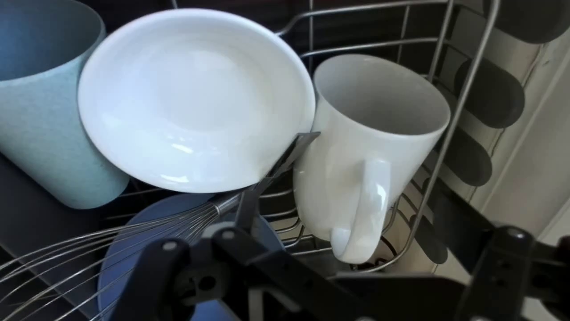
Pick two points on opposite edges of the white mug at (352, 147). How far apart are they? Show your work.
Actual span ≈ 15.6 cm
Opposite edges: (305, 230), (401, 65)
Apparent span = √((401 − 305)² + (230 − 65)²) = 191 px
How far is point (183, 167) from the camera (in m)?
0.234
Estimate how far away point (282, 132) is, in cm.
22.6
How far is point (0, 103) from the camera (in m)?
0.159
